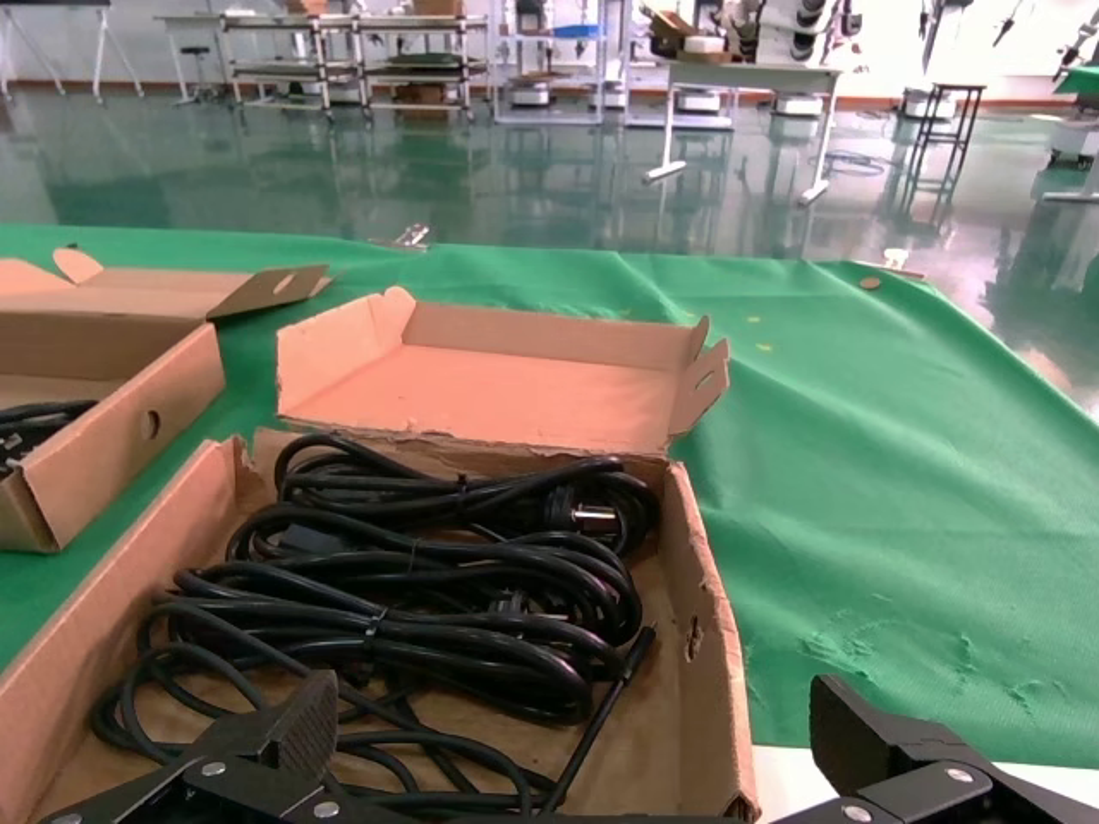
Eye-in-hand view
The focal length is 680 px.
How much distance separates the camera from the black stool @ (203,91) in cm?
468.1 cm
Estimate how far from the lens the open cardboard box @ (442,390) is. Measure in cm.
46.0 cm
